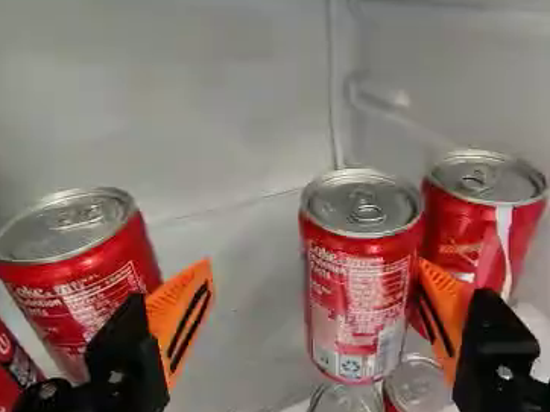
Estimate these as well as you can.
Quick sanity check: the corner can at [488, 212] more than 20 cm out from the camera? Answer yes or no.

No.

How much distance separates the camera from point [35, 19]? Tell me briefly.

26.6 cm, roughly.

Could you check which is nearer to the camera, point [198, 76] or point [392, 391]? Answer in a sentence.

Point [392, 391] is closer.

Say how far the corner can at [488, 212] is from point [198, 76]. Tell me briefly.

Roughly 25.8 cm in a straight line.

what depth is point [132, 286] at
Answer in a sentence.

The camera is 16.6 cm from point [132, 286].

